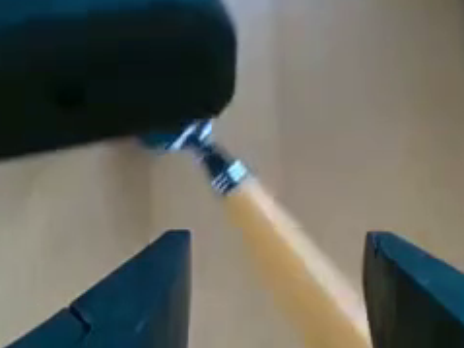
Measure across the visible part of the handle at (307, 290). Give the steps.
Real span ~ 2.4 cm
Edges: (283, 308), (338, 269)
Span in the image = sqrt((338 - 283)**2 + (308 - 269)**2) = 67 px
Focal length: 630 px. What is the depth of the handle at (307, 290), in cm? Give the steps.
Depth = focal length * real span / span in the image = 630 * 2.4 / 67 = 22.6 cm
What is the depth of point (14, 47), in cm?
10.3
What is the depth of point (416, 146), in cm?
23.8
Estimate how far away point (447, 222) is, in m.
0.228
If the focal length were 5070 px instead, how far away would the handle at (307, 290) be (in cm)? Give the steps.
Depth = focal length * real span / span in the image = 5070 * 2.4 / 67 = 181.6 cm
